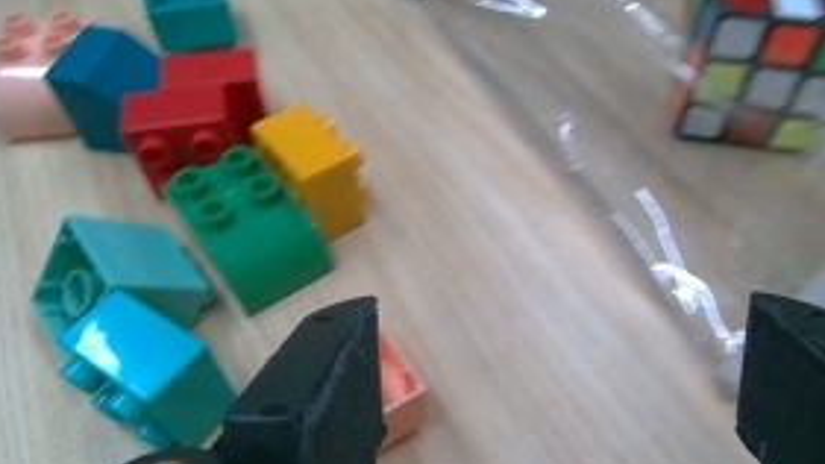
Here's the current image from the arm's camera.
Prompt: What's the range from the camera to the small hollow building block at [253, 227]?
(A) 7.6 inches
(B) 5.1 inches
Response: A

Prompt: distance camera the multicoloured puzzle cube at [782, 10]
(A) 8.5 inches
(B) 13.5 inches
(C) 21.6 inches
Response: A

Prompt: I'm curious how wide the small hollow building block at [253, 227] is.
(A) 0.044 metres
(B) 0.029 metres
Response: B

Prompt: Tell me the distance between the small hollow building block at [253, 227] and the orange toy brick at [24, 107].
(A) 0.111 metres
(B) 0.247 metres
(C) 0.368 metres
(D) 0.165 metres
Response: A

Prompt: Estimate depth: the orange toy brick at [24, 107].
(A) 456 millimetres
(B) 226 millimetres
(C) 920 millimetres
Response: B

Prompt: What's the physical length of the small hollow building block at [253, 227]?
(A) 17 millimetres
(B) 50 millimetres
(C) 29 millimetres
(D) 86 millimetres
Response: B

